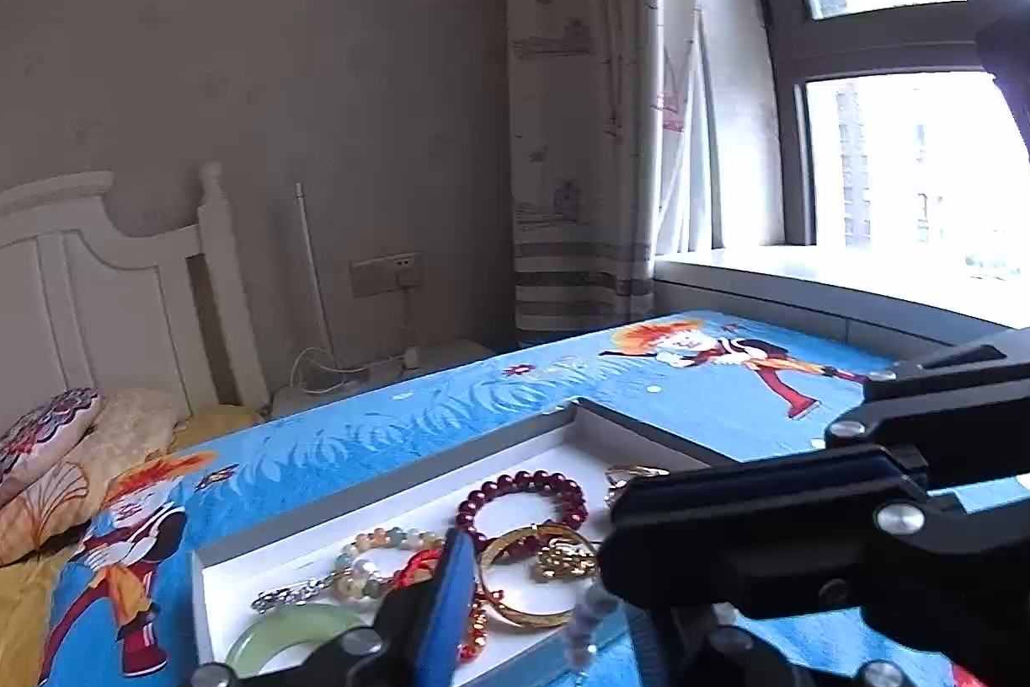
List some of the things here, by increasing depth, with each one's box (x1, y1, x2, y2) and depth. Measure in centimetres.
1. light green jade bangle: [225, 604, 365, 679]; 21.0 cm
2. gold bangle: [479, 523, 591, 629]; 24.2 cm
3. red cord bracelet: [392, 547, 488, 663]; 24.6 cm
4. multicolored bead bracelet: [251, 527, 444, 613]; 25.3 cm
5. dark red bead bracelet: [456, 470, 587, 559]; 30.3 cm

